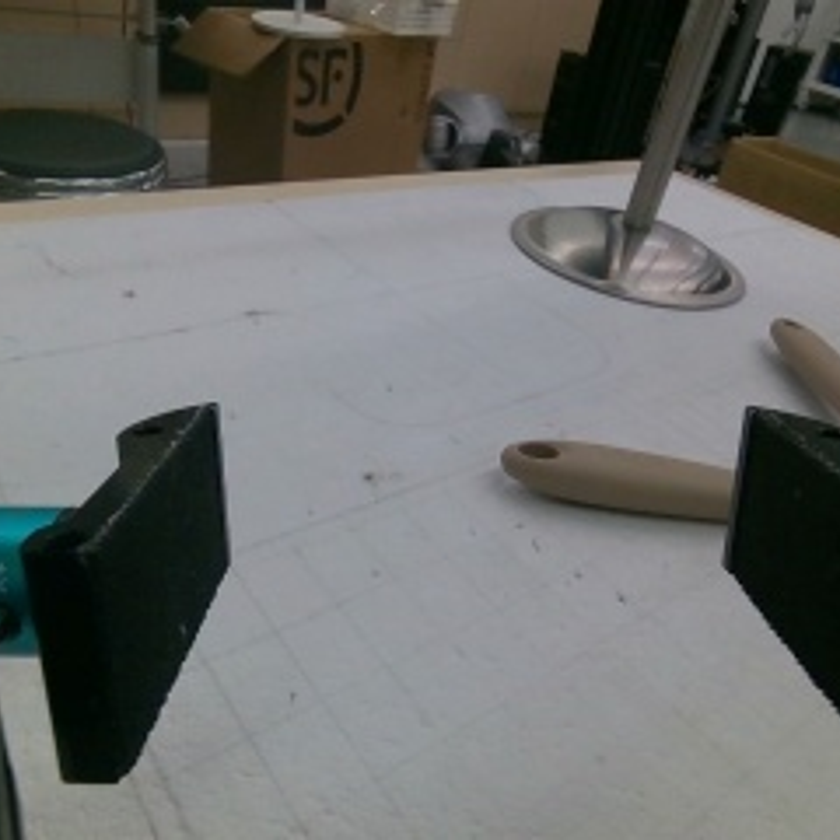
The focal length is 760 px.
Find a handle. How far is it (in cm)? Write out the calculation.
Position in the image: (603, 477)
Edge pixels: (611, 505), (620, 450)
Size in pixels = √((620 − 611)² + (505 − 450)²) = 56 px
Actual size ≈ 1.9 cm
Depth = focal length × actual size / size in pixels = 760 × 1.9 / 56 = 25.8 cm
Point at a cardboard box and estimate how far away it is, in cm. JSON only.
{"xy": [820, 190], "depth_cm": 195.6}
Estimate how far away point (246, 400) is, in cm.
28.6
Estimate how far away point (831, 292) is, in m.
0.492
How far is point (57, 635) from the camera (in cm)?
6.7
